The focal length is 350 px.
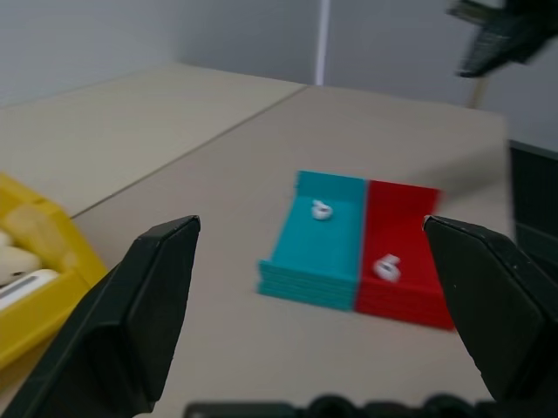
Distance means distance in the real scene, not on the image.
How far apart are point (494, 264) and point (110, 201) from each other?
35.7 cm

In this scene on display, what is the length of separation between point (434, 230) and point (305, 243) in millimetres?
199

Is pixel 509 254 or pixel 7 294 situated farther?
pixel 7 294

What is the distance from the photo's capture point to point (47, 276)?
0.222 meters

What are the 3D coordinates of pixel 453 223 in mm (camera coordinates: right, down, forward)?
(46, 3, 90)

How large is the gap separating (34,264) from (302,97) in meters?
0.542

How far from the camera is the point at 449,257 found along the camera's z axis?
9.0cm

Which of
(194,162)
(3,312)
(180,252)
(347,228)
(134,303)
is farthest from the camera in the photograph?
(194,162)

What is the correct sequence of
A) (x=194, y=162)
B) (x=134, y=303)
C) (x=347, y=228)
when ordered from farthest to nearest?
(x=194, y=162) > (x=347, y=228) > (x=134, y=303)

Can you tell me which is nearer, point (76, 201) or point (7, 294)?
point (7, 294)

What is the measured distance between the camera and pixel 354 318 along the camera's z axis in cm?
23.7

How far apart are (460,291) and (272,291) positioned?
0.574 feet

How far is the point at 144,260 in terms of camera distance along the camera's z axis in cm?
7.0

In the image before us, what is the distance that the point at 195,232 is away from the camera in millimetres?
98

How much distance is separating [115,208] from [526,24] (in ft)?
1.247

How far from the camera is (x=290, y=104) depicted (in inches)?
24.57

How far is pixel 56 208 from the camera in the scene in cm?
21.0

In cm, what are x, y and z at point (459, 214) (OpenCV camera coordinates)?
(18.0, 0.4, 33.6)

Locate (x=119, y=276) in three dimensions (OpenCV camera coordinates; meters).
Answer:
(-0.031, 0.013, 0.067)

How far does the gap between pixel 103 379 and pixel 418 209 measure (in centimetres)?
31.8

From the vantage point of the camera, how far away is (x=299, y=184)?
13.92 inches

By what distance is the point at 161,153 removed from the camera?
17.51 inches

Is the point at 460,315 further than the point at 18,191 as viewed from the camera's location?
No
